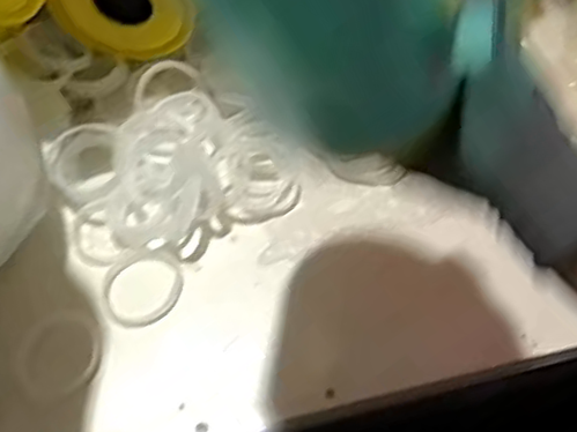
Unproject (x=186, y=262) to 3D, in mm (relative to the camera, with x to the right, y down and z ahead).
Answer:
(-85, 39, 619)

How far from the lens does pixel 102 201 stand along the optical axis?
2.117 feet

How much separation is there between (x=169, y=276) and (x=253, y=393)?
124mm

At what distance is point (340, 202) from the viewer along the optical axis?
2.097 feet

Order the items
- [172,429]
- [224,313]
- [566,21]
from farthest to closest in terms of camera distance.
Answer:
[566,21] → [224,313] → [172,429]

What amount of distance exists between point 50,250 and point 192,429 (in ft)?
0.661

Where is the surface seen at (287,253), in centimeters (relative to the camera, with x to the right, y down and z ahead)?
(-0.1, 3.2, 62.4)

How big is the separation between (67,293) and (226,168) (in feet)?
0.551

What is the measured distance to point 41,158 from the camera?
637mm

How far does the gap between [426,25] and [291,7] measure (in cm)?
6.1

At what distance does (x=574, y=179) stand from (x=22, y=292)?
0.434 m

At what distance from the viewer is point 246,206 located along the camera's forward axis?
2.125 feet

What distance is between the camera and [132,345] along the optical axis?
1.884ft

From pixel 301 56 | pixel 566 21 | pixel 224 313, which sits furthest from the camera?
pixel 566 21

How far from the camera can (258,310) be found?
1.961ft

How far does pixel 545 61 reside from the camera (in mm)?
784

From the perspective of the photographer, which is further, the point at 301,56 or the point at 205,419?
the point at 205,419

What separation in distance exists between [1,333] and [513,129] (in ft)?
1.372

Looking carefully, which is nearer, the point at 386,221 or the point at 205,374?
the point at 205,374

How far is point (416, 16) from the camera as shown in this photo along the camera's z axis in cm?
32.9

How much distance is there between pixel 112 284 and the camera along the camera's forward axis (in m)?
0.605

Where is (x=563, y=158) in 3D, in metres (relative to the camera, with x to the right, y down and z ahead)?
(0.142, -0.030, 0.379)

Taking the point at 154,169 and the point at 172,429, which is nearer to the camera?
the point at 172,429
